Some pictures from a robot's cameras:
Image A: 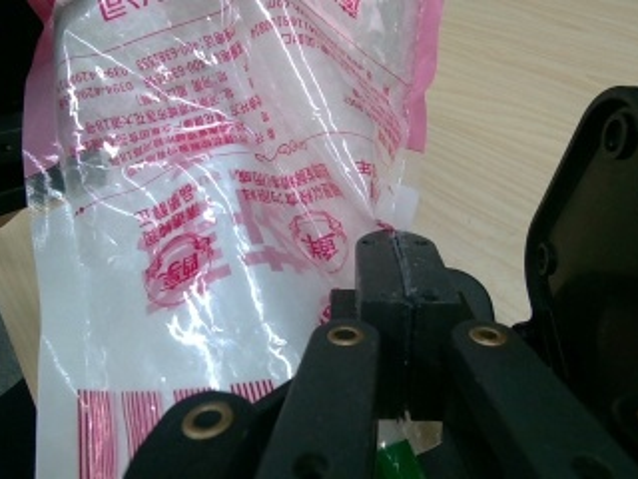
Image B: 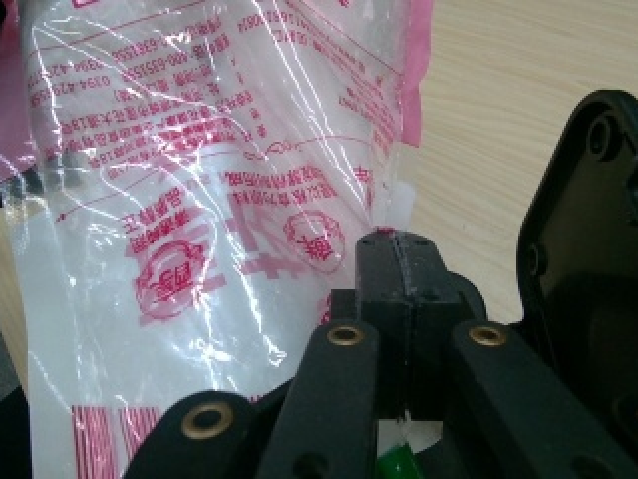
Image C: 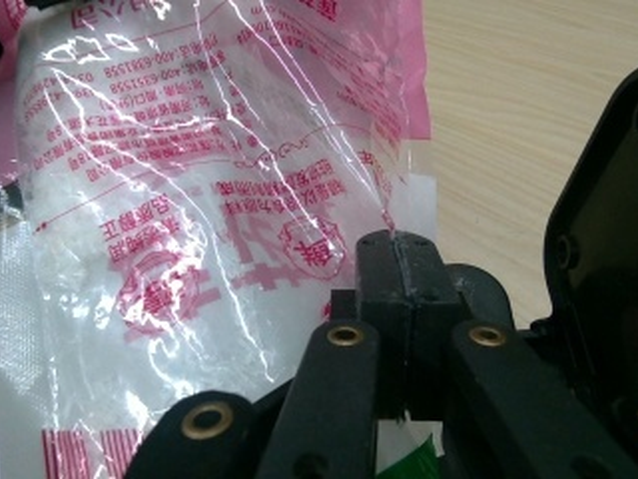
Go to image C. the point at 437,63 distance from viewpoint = 366 mm
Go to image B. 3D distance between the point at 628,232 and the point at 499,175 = 217 mm
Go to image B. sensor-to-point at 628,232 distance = 81 mm
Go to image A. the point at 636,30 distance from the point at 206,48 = 361 mm
